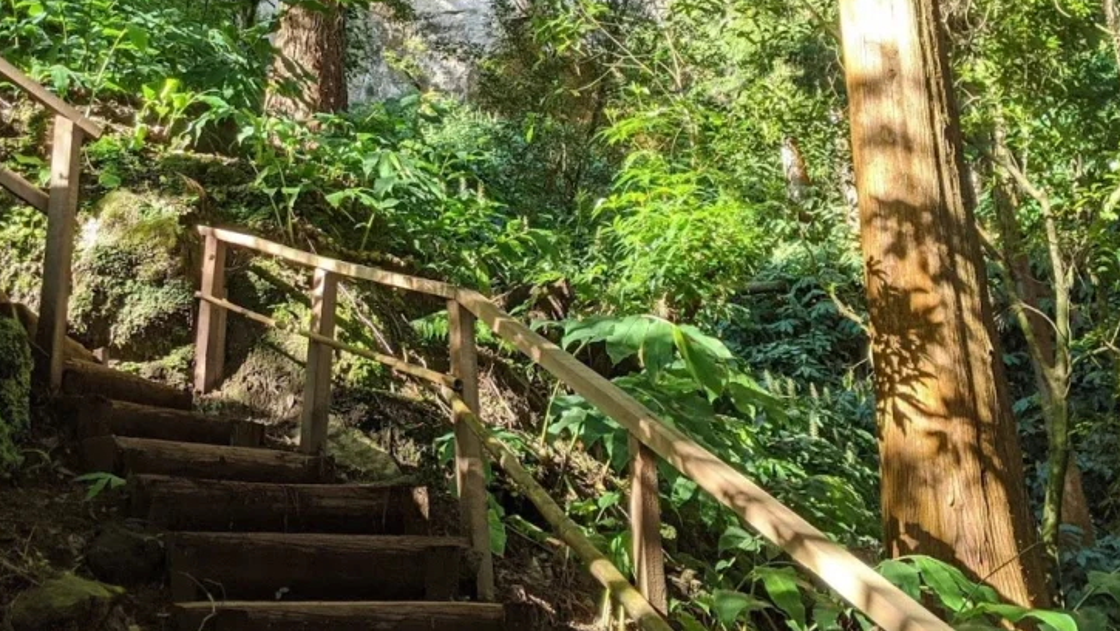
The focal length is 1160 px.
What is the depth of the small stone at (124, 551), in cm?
350.0
